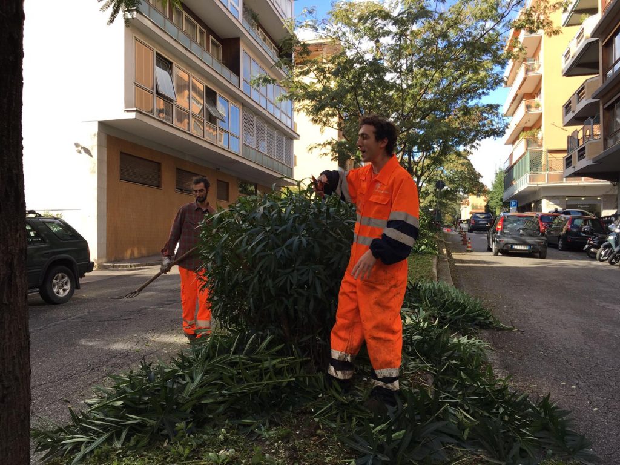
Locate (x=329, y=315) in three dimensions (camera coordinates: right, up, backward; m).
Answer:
(0.13, -0.57, -2.98)

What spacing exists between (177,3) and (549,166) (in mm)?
38331

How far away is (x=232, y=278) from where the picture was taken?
9.81ft

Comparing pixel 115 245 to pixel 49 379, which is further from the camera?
pixel 115 245

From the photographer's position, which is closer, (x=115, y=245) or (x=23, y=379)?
(x=23, y=379)

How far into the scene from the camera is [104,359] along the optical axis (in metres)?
4.27

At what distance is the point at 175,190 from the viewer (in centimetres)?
1816

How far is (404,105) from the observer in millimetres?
12008

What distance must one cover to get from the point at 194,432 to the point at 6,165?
5.42 feet

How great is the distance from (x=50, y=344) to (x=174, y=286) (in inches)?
172

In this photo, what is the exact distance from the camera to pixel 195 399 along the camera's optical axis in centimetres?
250

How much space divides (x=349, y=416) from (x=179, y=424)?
0.96 metres

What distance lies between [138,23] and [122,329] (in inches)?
465

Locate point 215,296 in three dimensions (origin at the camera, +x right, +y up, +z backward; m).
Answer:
(-0.69, -0.47, -3.19)

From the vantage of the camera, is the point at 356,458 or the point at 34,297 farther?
the point at 34,297

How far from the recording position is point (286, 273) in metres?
2.80

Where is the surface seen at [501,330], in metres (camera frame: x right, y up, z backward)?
(2.38, -1.23, -5.44)

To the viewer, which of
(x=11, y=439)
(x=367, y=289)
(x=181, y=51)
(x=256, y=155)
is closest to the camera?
(x=11, y=439)

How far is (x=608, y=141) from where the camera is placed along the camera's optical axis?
2027cm

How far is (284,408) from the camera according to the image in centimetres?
266

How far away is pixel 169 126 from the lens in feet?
49.6

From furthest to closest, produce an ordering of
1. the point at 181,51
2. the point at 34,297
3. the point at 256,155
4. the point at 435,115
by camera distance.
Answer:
the point at 256,155
the point at 181,51
the point at 435,115
the point at 34,297

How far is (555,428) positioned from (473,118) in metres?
13.7
